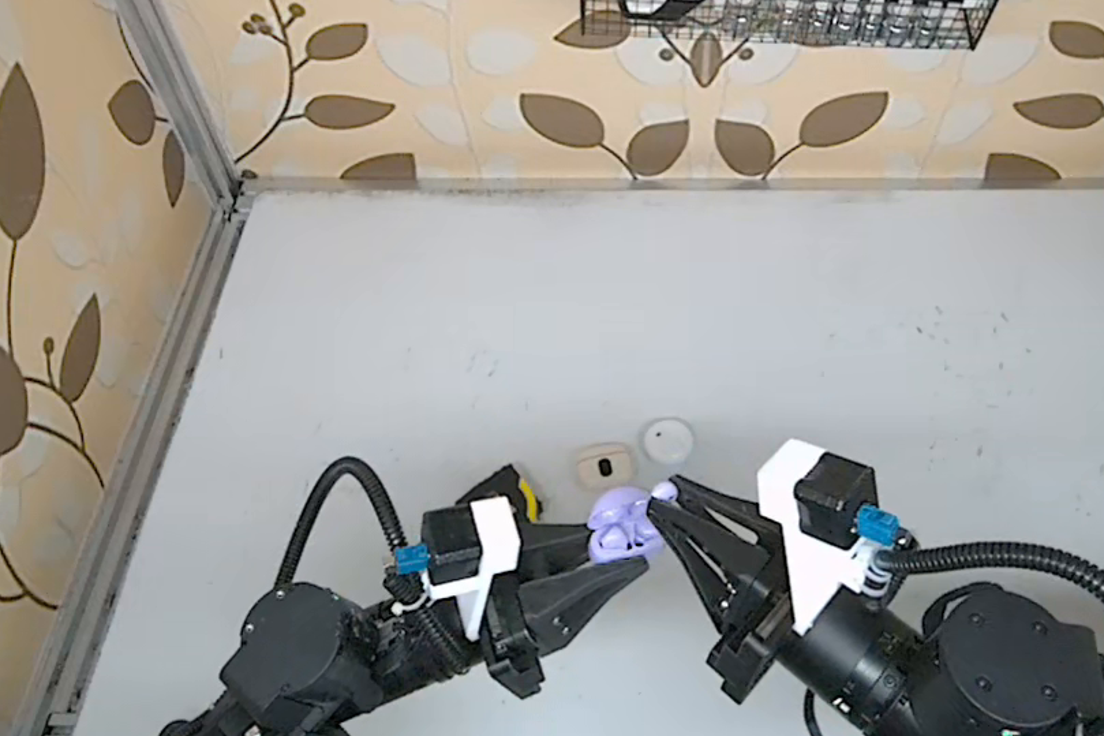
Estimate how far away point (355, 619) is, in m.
0.543
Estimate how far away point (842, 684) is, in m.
0.486
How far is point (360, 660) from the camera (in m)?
0.543
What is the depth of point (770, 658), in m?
0.474
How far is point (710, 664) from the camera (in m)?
0.522
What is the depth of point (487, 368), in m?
1.063
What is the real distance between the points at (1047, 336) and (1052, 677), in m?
0.729
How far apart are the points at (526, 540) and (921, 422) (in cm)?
53.8
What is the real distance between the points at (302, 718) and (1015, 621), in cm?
37.3
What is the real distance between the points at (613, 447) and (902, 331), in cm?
34.7
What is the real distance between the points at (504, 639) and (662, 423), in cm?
45.1
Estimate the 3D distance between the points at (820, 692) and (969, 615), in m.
0.098
